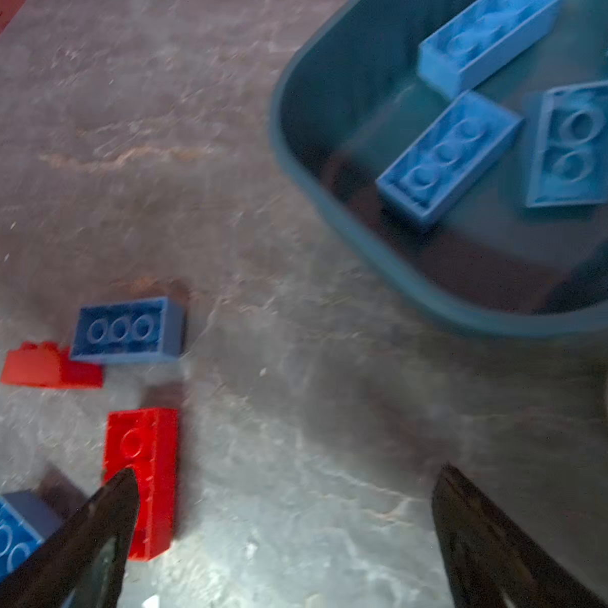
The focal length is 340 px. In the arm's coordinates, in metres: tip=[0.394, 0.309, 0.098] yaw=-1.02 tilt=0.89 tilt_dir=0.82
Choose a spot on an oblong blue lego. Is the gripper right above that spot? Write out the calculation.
Oblong blue lego: at (578, 117)
Spot straight below the gripper: (330, 468)
Gap right in the picture ≈ 0.126 m
Gap up in the picture ≈ 0.135 m
Picture right, in the arm's axes = (cos(yaw), sin(yaw)) = (cos(-1.02), sin(-1.02)) = (0.523, -0.852)
Picture up, in the arm's axes = (-sin(yaw), cos(yaw)) = (0.852, 0.523)
Move = gap right * picture right + gap up * picture up = 0.126 * (0.523, -0.852) + 0.135 * (0.852, 0.523) = (0.181, -0.037) m
New position = tip + move = (0.394, 0.309) + (0.181, -0.037) = (0.575, 0.272) m
Distance to move = sqrt(0.181^2 + (-0.037)^2) = 0.185 m
Lined up (within 0.02 m)? 0.185 >= 0.02, so no
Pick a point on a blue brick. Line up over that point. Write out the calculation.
Blue brick: at (494, 30)
Spot straight below the gripper: (330, 468)
Gap right in the picture ≈ 0.108 m
Gap up in the picture ≈ 0.203 m
Picture right, in the arm's axes = (cos(yaw), sin(yaw)) = (cos(-1.02), sin(-1.02)) = (0.523, -0.852)
Picture up, in the arm's axes = (-sin(yaw), cos(yaw)) = (0.852, 0.523)
Move = gap right * picture right + gap up * picture up = 0.108 * (0.523, -0.852) + 0.203 * (0.852, 0.523) = (0.229, 0.014) m
New position = tip + move = (0.394, 0.309) + (0.229, 0.014) = (0.623, 0.323) m
Distance to move = sqrt(0.229^2 + 0.014^2) = 0.229 m
Lined up before moving (within 0.02 m)? 0.229 >= 0.02, so no
